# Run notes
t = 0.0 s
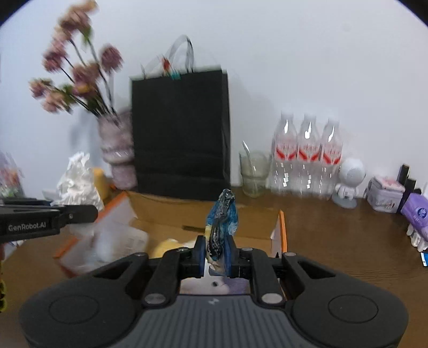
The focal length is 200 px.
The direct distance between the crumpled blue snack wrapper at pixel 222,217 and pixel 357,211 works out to 20 inches.
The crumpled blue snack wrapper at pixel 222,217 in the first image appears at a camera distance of 5 inches.
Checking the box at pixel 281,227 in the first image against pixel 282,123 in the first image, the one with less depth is the box at pixel 281,227 in the first image.
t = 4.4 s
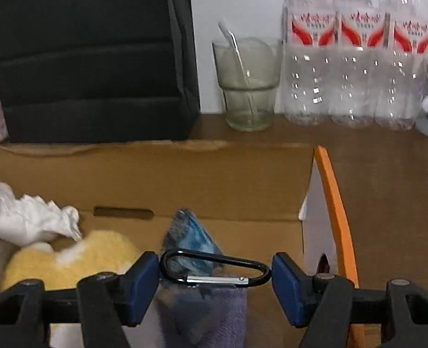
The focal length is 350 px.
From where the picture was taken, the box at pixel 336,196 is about 7 inches away.
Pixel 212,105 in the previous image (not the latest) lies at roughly 16 inches from the camera.
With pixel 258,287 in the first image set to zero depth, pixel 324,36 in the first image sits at 11 inches.
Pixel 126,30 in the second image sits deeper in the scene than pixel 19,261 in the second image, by 6 inches.
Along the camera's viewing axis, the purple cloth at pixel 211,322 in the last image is 7 inches out.
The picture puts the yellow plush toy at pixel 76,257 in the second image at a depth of 7 inches.
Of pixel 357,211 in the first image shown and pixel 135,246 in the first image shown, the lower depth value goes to pixel 135,246 in the first image shown.
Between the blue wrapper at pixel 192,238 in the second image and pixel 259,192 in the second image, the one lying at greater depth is pixel 259,192 in the second image.
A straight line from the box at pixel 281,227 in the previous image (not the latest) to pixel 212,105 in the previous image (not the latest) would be 12 inches long.
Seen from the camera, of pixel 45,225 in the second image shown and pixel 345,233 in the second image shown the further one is pixel 45,225 in the second image shown.
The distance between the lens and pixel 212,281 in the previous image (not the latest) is 9 inches.
